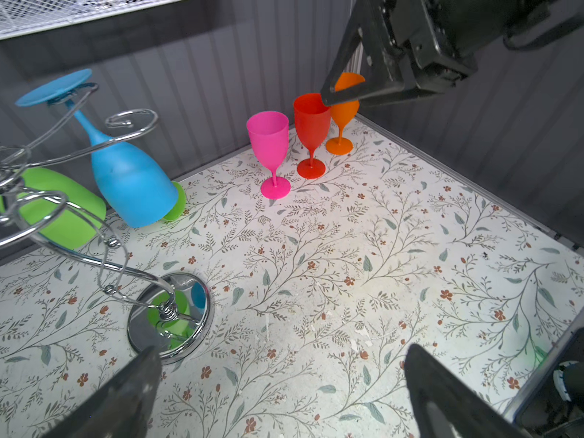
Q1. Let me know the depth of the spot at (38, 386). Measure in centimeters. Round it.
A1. Maybe 37 cm.

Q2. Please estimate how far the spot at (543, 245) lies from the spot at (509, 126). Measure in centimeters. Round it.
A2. That's roughly 24 cm.

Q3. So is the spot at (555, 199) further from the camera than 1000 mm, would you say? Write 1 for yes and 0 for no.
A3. 0

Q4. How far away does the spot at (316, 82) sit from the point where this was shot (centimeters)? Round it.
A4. Close to 77 cm.

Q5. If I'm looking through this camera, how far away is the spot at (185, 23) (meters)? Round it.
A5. 0.49 m, roughly.

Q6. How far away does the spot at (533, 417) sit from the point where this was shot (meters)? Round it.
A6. Roughly 0.33 m.

